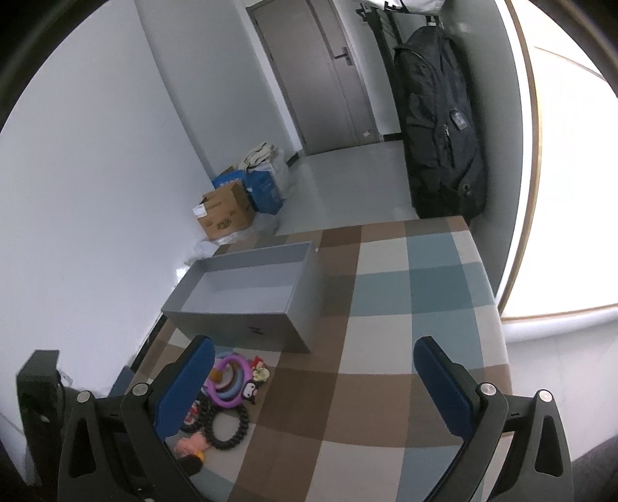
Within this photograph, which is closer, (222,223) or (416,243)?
(416,243)

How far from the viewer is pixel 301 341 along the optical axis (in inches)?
8.21

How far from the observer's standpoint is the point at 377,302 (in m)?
0.243

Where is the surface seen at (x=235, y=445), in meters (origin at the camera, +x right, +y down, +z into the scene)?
(-0.071, 0.159, 0.162)

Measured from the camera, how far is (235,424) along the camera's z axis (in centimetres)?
18.0

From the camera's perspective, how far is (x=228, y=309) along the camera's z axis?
30.6 centimetres

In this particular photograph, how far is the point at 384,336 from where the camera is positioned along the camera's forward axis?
0.209m

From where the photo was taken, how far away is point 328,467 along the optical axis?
0.438 ft

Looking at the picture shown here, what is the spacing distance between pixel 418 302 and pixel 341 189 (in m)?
1.420

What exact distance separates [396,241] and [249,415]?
0.888 ft

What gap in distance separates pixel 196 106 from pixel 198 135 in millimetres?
224

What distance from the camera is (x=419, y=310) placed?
0.708ft

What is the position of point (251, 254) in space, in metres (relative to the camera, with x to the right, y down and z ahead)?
(-0.078, -0.018, 0.284)

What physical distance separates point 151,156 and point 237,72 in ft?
4.095

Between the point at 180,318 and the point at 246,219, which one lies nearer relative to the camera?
the point at 180,318

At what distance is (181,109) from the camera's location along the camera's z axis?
3.400 feet

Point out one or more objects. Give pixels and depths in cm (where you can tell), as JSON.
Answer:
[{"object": "black bracelet", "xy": [228, 425]}, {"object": "black backpack", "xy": [440, 128], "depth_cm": 32.3}, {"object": "box", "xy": [251, 294], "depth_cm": 31.4}]

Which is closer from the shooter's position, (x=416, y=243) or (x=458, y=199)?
(x=416, y=243)
